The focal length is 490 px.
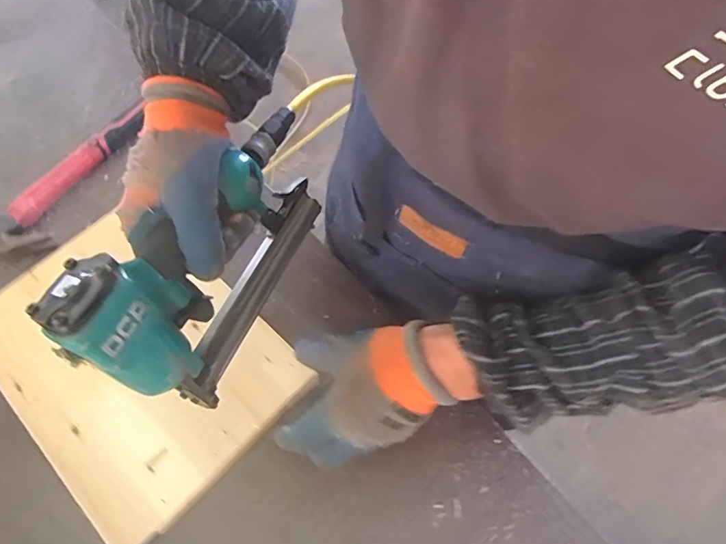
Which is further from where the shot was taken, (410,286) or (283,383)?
(410,286)

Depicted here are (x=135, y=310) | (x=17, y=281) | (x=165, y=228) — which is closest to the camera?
(x=135, y=310)

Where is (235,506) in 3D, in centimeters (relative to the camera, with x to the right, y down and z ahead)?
(-11.8, 21.3, 43.4)

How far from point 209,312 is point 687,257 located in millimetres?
330

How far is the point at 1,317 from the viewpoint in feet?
1.539

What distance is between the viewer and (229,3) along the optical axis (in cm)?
34.3

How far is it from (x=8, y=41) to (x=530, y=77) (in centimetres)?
81.7

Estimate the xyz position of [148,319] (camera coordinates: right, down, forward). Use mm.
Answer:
(-141, 31, 306)

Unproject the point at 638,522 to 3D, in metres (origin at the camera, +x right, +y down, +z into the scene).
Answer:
(0.627, 0.580, 1.205)

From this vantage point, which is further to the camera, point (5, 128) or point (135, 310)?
point (5, 128)

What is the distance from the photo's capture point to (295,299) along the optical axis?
1.749ft

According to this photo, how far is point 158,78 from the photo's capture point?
13.05 inches

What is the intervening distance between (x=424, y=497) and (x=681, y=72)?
0.385 metres

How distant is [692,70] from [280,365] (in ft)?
1.243

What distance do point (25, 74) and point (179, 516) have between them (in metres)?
0.659

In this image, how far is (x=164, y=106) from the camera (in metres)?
0.335

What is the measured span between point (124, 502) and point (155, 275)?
0.216m

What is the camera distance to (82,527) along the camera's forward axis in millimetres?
411

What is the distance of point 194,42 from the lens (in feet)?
1.082

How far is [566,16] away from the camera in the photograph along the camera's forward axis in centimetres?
21.5

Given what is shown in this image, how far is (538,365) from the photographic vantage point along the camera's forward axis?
1.164 feet

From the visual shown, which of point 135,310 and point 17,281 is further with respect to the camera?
point 17,281

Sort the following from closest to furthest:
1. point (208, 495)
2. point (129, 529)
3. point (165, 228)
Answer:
point (165, 228)
point (129, 529)
point (208, 495)
